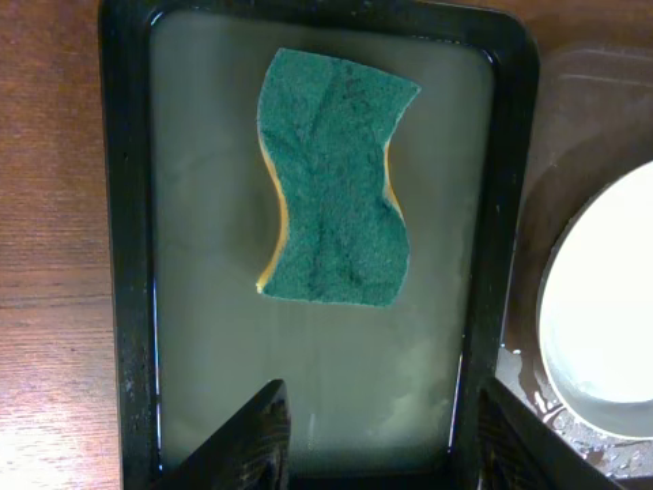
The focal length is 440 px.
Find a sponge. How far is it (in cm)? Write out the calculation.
Pixel: (335, 102)
Opposite edges: (325, 303), (341, 59)
Apparent size = sqrt((341 - 325)^2 + (303 - 59)^2) = 245 px
True size: about 11.4 cm
Depth = focal length * true size / apparent size = 440 * 11.4 / 245 = 20.5 cm
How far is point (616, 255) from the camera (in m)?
0.279
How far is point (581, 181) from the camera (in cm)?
26.6
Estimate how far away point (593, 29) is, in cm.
25.0
